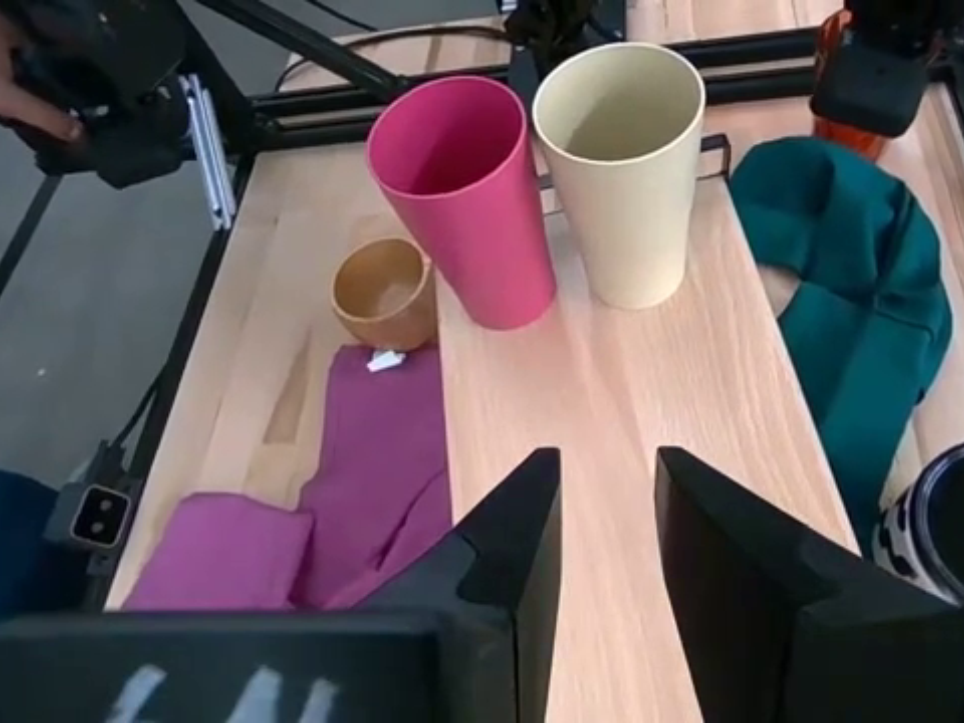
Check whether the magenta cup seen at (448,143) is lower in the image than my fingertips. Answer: No.
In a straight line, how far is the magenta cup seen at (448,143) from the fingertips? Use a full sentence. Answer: Right now, the magenta cup seen at (448,143) is 0.273 meters from the gripper tips.
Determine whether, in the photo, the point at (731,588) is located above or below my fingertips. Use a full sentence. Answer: The point at (731,588) appears below the fingertips in the photo.
